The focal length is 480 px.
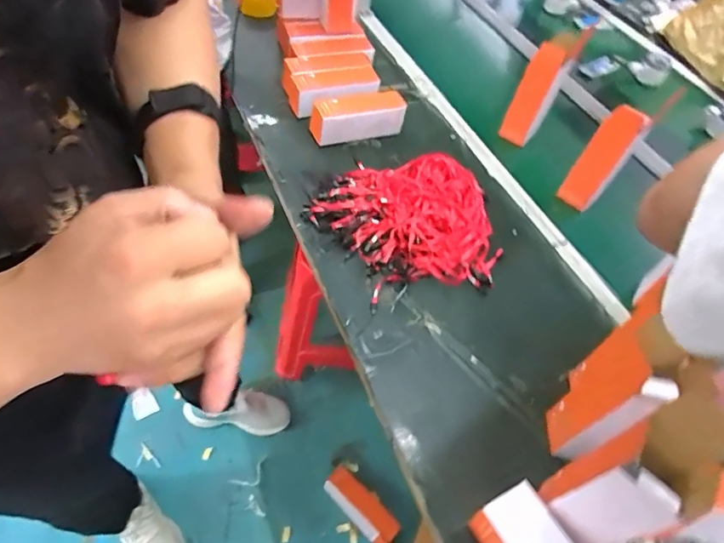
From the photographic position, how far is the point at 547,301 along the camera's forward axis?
2.537 feet

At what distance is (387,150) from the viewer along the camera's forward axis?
97.9cm

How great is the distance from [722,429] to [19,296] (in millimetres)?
576

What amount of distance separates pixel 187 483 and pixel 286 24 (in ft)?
3.89

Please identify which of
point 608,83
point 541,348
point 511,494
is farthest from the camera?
point 608,83

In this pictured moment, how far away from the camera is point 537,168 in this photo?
132.4 centimetres

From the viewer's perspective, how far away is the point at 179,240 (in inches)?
9.40

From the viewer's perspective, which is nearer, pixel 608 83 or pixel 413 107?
pixel 413 107

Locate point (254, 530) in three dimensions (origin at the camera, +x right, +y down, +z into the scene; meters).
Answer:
(-0.275, 0.662, 1.208)

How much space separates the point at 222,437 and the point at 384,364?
86.0 cm

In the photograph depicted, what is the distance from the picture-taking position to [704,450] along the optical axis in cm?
47.6

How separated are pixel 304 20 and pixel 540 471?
1014 mm

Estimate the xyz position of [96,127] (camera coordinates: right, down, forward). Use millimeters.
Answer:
(-202, -110, 350)

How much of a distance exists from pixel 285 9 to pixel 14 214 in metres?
0.99

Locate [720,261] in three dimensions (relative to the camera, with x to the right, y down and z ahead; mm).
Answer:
(178, -5, 257)

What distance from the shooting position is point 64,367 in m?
0.23

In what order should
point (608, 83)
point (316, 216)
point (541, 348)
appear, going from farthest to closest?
point (608, 83) > point (316, 216) > point (541, 348)

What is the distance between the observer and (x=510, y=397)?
2.241 feet

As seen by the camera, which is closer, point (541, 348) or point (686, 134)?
point (541, 348)

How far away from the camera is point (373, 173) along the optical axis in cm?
85.3

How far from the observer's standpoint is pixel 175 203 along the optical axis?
0.26 meters

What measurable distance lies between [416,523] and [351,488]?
0.18 meters

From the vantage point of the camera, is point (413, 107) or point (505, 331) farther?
point (413, 107)
